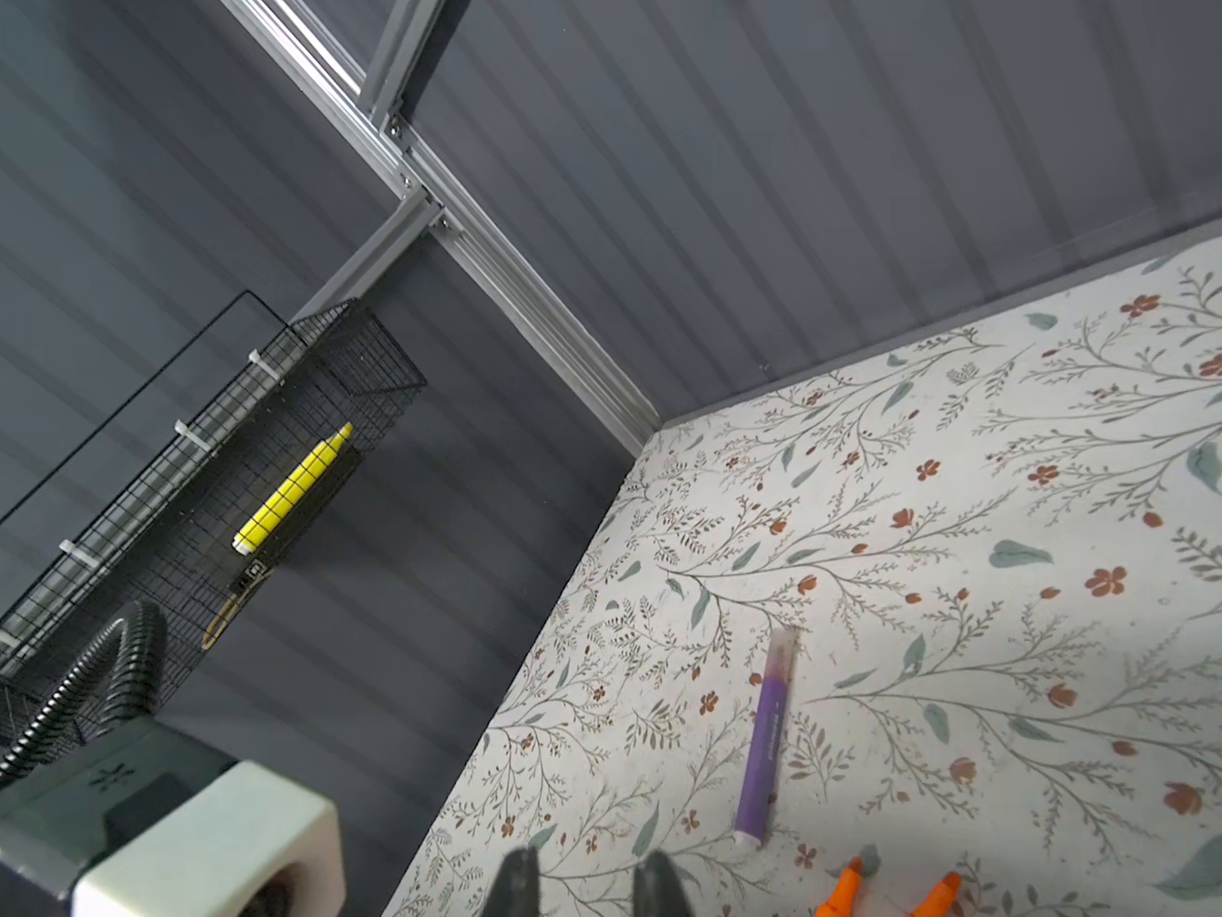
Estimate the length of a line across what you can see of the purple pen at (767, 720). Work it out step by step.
True size ≈ 13.3 cm
Edge pixels: (748, 846), (782, 627)
Size in pixels = √((782 - 748)² + (846 - 627)²) = 222 px
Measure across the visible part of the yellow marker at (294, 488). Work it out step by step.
True size ≈ 12.5 cm
Edge pixels: (238, 550), (351, 425)
Size in pixels = √((351 - 238)² + (550 - 425)²) = 169 px
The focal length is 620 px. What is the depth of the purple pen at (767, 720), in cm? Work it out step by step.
Depth = focal length · true size / size in pixels = 620 · 13.3 / 222 = 37.1 cm
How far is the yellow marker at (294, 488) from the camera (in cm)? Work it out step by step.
Depth = focal length · true size / size in pixels = 620 · 12.5 / 169 = 45.9 cm
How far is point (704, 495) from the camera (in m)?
0.622
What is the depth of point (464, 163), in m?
0.675
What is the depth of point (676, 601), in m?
0.547
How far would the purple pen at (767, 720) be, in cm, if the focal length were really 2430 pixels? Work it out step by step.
Depth = focal length · true size / size in pixels = 2430 · 13.3 / 222 = 145.6 cm
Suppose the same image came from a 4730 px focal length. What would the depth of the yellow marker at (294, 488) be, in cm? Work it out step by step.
Depth = focal length · true size / size in pixels = 4730 · 12.5 / 169 = 349.9 cm
